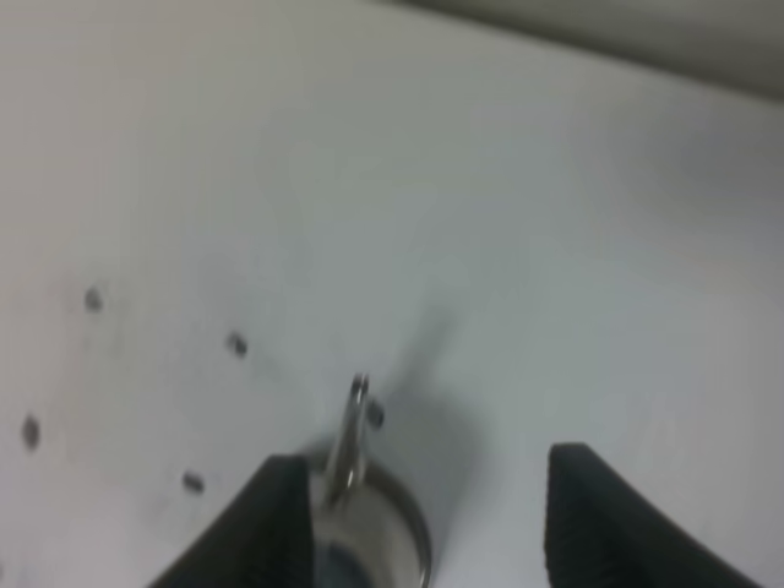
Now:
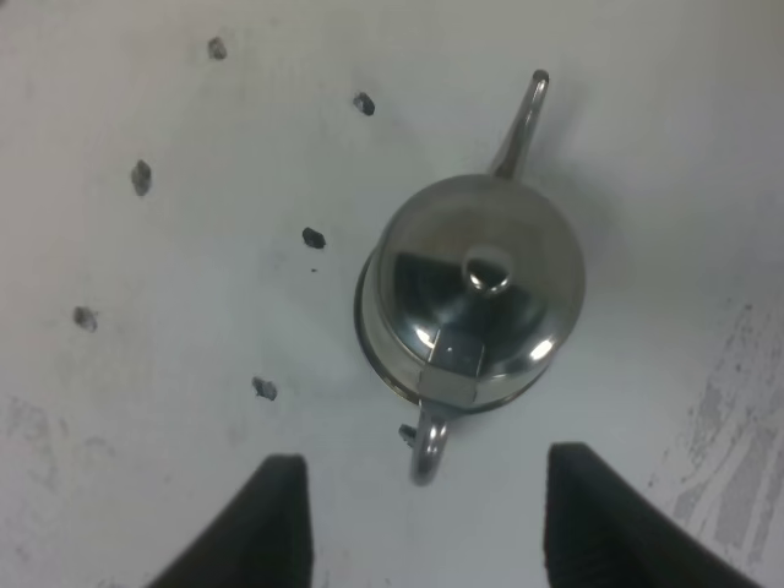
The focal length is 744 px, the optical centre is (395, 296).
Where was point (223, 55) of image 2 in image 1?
[100, 306]
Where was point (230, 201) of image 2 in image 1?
[114, 451]
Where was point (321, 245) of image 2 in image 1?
[202, 485]
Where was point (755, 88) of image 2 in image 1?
[625, 298]
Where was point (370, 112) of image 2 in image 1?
[244, 350]
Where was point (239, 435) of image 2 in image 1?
out of view
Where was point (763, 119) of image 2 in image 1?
[635, 331]
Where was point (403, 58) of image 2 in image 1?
[272, 292]
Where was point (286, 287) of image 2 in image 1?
[170, 535]
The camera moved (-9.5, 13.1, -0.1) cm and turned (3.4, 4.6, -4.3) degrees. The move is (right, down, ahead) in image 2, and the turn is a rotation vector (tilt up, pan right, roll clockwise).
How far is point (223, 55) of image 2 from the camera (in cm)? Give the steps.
Same point in image 1: (100, 306)
Lens distortion: small
With the camera's turn undone = (100, 306) rotated by (-3.4, -4.6, 4.3) degrees = (26, 326)
Disparity in y = 326 − 55 = 271 px
Pixels from centre = 326 − 296 = 30 px
Depth = (focal length × move down − pixels from centre × move ahead) ÷ disparity = (744 × 13.1 − 30 × (-0.1)) ÷ 271 = (9746.4 − (-3)) ÷ 271 = 9749.4 ÷ 271 = 36.0 cm
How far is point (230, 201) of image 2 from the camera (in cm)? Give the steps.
Same point in image 1: (114, 451)
Lens distortion: small
With the camera's turn undone = (114, 451) rotated by (-3.4, -4.6, 4.3) degrees = (26, 479)
Disparity in y = 479 − 201 = 278 px
Pixels from centre = 479 − 296 = 183 px
Depth = (focal length × move down − pixels from centre × move ahead) ÷ disparity = (744 × 13.1 − 183 × (-0.1)) ÷ 278 = (9746.4 − (-18.3)) ÷ 278 = 9764.7 ÷ 278 = 35.1 cm
